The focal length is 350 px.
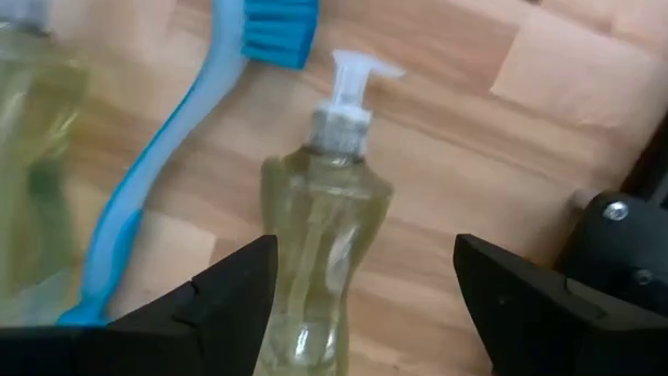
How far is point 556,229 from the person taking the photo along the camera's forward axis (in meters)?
0.19

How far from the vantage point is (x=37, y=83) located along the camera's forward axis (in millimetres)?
181

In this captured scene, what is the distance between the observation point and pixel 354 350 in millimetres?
221

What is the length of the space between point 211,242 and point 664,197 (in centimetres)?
23.7

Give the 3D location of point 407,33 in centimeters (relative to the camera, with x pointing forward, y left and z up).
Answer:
(16.8, -3.5, 7.4)

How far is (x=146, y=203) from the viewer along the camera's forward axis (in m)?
0.20

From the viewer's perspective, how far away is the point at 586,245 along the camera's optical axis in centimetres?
17.1

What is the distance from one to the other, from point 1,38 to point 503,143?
0.856ft

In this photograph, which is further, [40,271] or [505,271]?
[40,271]

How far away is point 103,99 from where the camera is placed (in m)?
0.19

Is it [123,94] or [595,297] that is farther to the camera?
[123,94]

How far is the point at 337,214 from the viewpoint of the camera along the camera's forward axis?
6.52 inches

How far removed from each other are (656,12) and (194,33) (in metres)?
0.22

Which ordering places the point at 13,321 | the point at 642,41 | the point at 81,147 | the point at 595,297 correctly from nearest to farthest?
the point at 595,297 → the point at 642,41 → the point at 81,147 → the point at 13,321

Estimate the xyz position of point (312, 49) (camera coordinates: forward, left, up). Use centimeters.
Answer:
(17.2, 1.0, 6.8)

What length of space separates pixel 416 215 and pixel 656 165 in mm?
122

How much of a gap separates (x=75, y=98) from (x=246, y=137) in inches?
3.69

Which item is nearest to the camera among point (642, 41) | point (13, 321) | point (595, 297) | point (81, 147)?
point (595, 297)

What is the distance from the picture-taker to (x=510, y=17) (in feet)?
0.54

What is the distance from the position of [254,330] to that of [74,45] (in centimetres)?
18.3

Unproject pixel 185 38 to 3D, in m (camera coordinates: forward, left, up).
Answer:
(0.174, 0.074, 0.074)

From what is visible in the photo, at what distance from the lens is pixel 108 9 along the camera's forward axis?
174 millimetres
